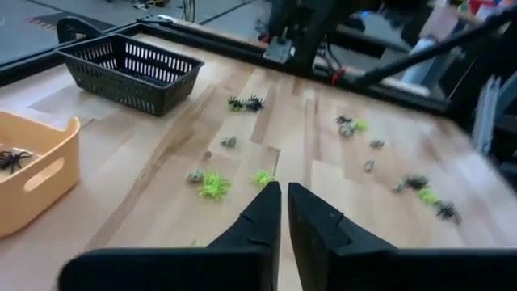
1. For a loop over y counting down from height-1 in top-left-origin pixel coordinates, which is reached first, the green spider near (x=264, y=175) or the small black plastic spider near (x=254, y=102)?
the green spider
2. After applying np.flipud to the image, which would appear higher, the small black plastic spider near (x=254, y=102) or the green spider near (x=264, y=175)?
the green spider
